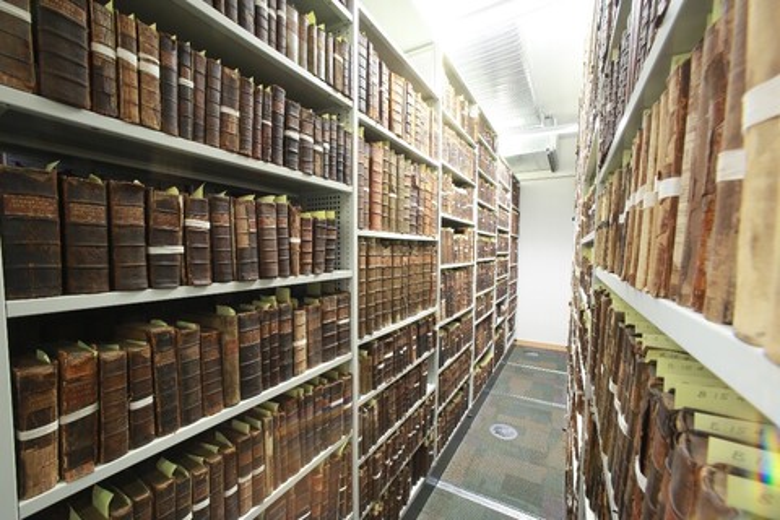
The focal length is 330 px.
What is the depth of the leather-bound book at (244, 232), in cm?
90.6
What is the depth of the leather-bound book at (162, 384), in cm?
73.3
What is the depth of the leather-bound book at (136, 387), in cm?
68.8
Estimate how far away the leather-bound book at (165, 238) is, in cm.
72.4
